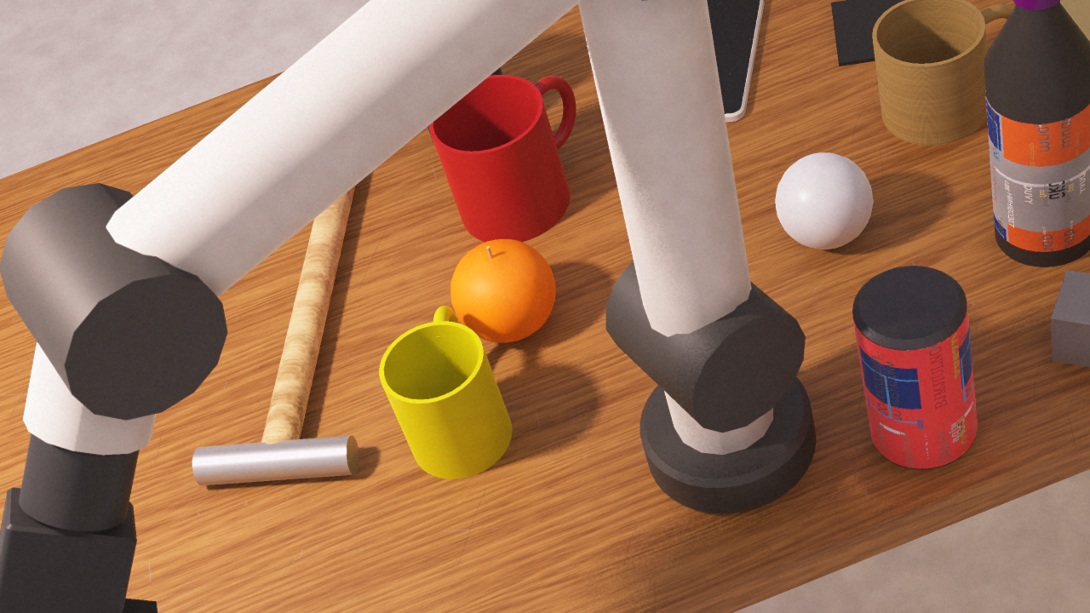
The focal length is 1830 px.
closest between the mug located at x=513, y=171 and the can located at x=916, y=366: The can
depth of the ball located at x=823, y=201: 123.3cm
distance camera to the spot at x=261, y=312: 136.5cm
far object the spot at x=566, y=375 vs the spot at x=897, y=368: The spot at x=566, y=375
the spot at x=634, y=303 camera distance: 108.8cm
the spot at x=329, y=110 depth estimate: 86.5cm
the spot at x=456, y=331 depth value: 120.2cm
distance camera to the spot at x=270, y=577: 119.3cm
